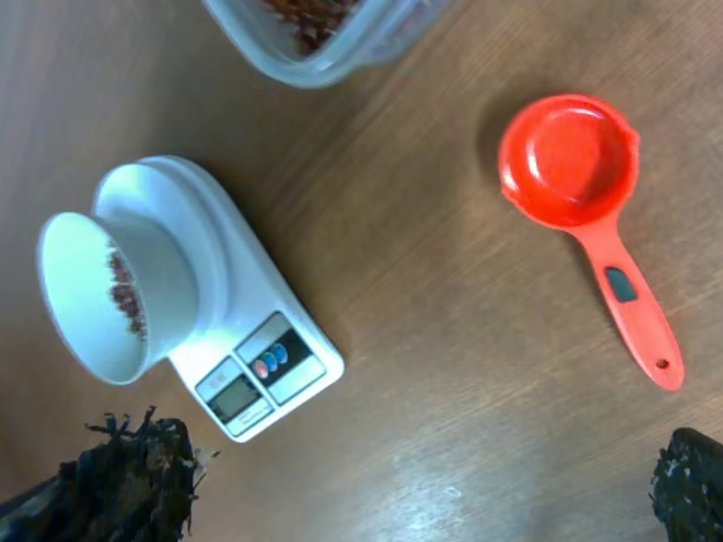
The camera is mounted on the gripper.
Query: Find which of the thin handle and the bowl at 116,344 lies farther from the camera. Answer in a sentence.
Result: That's the bowl.
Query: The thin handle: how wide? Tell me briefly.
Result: Just about 2.1 cm.
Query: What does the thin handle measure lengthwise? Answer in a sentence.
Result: It's about 9.3 cm long.
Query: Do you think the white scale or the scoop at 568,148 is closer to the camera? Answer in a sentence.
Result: That would be the scoop.
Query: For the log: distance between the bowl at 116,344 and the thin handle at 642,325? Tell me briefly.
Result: Straight line: 36.7 cm.
